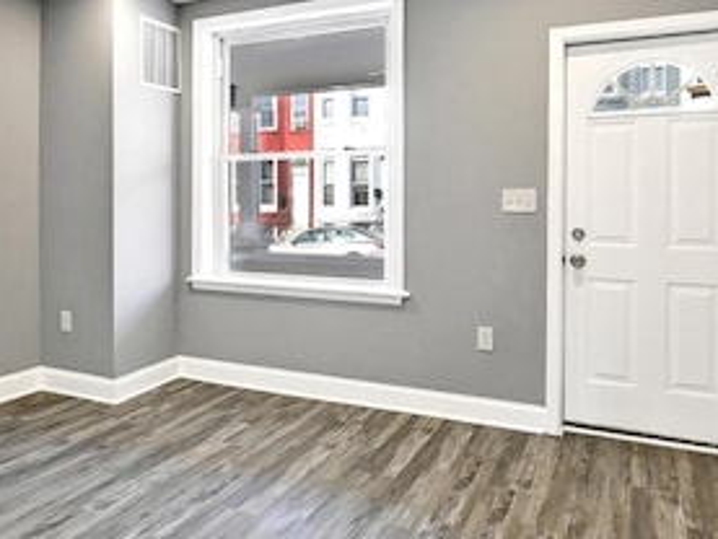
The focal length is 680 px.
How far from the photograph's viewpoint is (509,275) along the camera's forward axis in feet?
12.6

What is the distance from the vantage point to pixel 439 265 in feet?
13.0

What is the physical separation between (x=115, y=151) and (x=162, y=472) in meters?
1.90

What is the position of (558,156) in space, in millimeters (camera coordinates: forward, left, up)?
(3675, -991, 603)

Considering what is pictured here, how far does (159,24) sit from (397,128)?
1.73 m

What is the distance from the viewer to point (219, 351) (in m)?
4.45

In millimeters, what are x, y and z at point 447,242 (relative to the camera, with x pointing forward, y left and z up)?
(3930, -457, 172)

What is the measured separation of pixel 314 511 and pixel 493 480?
85 centimetres

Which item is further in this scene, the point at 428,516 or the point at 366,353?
the point at 366,353

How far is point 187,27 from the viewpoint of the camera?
4330 millimetres

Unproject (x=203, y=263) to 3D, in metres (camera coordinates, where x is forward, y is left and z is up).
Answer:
(4.50, 1.08, 0.05)

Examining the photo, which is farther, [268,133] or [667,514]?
[268,133]

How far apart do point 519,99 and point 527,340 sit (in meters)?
1.28

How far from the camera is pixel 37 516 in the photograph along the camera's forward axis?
2.53 metres

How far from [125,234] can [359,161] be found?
4.97 feet

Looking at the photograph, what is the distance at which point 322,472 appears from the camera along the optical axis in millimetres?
3144

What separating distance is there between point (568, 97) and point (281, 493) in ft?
8.00

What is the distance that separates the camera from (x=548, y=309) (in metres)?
3.76

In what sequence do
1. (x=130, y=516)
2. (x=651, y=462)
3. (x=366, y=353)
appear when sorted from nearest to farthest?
(x=130, y=516) < (x=651, y=462) < (x=366, y=353)

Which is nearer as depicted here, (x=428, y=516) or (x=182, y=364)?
(x=428, y=516)

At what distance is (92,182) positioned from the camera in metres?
3.89

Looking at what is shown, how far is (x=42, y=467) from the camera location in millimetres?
2966

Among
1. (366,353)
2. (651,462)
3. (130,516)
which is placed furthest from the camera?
(366,353)
